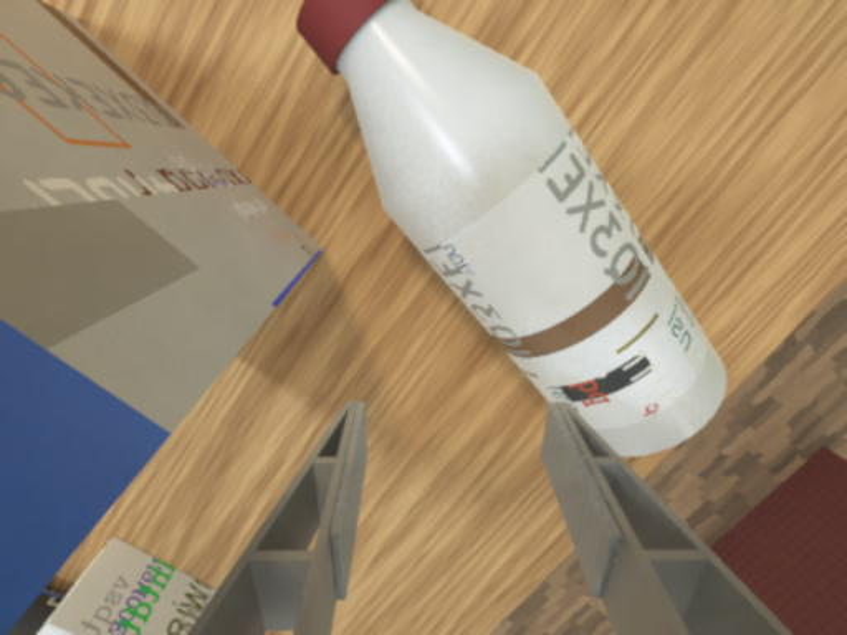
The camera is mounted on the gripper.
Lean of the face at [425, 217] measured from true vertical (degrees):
44 degrees
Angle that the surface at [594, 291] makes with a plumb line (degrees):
85 degrees
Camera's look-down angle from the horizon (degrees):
70 degrees
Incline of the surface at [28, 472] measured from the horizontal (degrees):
90 degrees
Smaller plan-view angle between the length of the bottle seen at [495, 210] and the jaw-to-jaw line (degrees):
49 degrees
